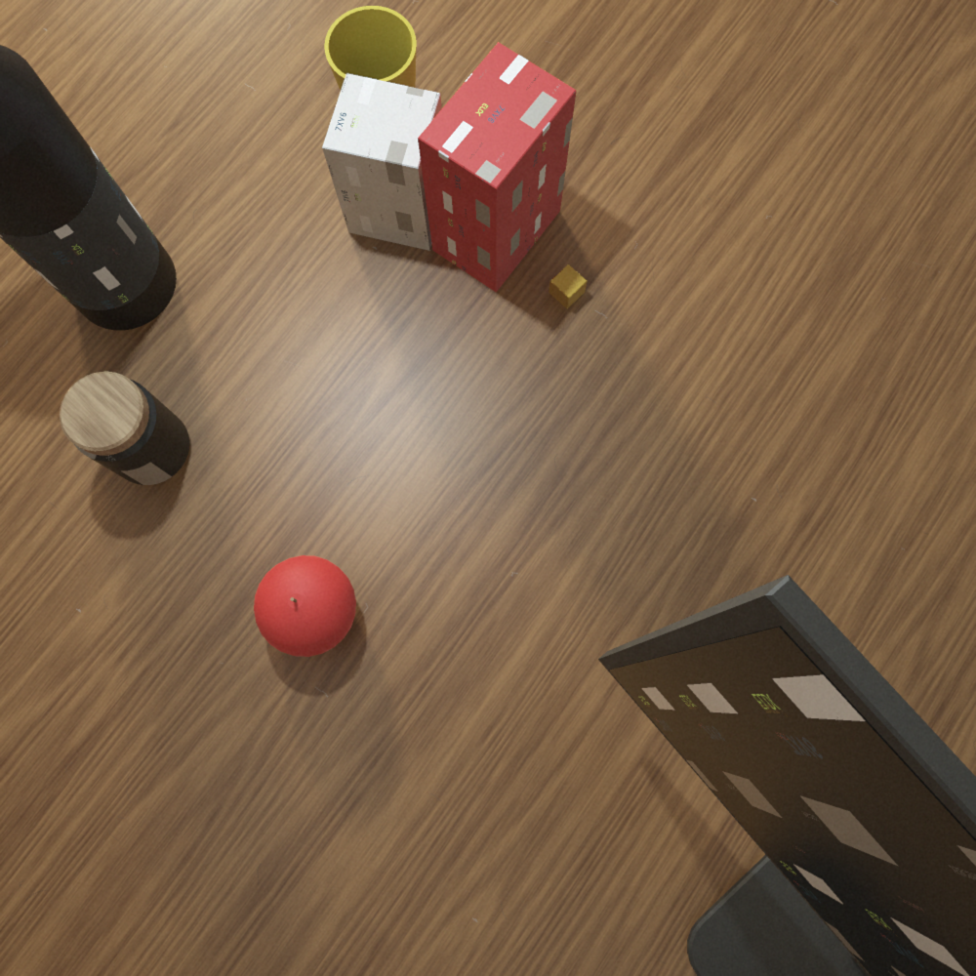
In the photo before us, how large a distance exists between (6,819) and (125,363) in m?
0.36

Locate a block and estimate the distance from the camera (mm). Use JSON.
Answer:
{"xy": [567, 286], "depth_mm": 728}

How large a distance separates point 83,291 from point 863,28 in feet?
2.35

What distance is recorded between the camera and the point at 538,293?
2.460ft

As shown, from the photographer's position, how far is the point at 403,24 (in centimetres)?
69.3

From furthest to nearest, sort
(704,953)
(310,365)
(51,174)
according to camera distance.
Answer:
(310,365), (704,953), (51,174)

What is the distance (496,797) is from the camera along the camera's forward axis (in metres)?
0.66

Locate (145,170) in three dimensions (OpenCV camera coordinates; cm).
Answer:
(-30.1, -28.0, 78.0)

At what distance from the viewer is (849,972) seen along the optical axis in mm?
618

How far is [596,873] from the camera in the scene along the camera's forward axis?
2.112 ft

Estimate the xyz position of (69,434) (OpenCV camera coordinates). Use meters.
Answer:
(-0.293, -0.037, 0.620)

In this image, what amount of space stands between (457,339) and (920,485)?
0.39 m

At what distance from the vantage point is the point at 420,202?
68.6cm

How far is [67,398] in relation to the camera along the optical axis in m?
0.63

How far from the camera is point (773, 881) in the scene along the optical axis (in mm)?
632

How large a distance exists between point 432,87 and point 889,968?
742 mm

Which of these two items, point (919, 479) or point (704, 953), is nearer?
point (704, 953)

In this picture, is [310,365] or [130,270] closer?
[130,270]
